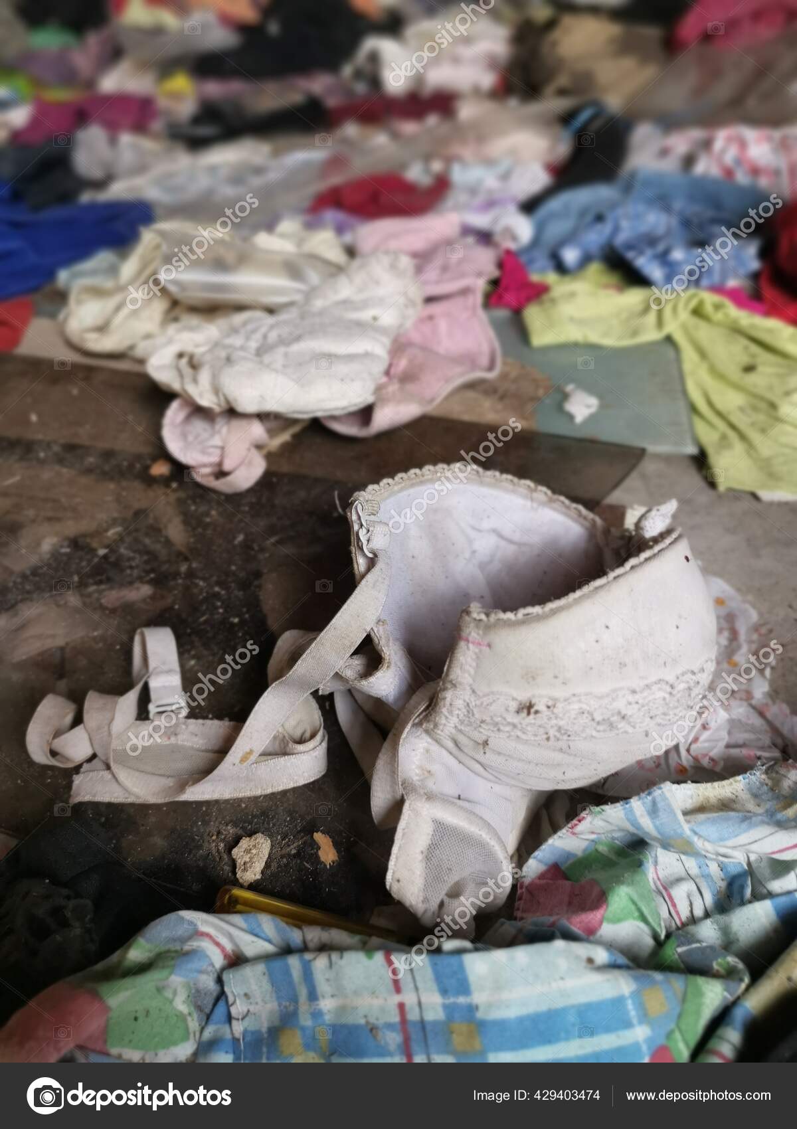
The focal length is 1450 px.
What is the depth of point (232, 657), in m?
1.52
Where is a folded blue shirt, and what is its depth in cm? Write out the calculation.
Pixel: (649, 228)
Endpoints: (534, 230), (755, 235)
Size in pixels = sqrt((755 - 534)^2 + (235 - 230)^2) = 221 px
Physical size ≈ 30.1 cm
Distance = focal length * physical size / size in pixels = 1450 * 30.1 / 221 = 197.5 cm
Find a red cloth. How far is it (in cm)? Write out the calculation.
Pixel: (382, 196)
Endpoints: (313, 201), (447, 191)
Size in pixels = sqrt((447 - 313)^2 + (201 - 191)^2) = 134 px
Physical size ≈ 19.1 cm
Distance = focal length * physical size / size in pixels = 1450 * 19.1 / 134 = 206.7 cm
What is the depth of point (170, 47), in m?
2.46
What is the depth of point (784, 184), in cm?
201.1
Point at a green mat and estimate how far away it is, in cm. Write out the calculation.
Pixel: (616, 384)
Endpoints: (491, 323), (692, 432)
Size in pixels = sqrt((692 - 491)^2 + (432 - 323)^2) = 229 px
Physical size ≈ 28.0 cm
Distance = focal length * physical size / size in pixels = 1450 * 28.0 / 229 = 177.3 cm
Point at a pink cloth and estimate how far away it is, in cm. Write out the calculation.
Pixel: (437, 325)
Endpoints: (408, 422), (453, 212)
Size in pixels = sqrt((453 - 408)^2 + (422 - 212)^2) = 215 px
Physical size ≈ 27.1 cm
Distance = focal length * physical size / size in pixels = 1450 * 27.1 / 215 = 182.8 cm
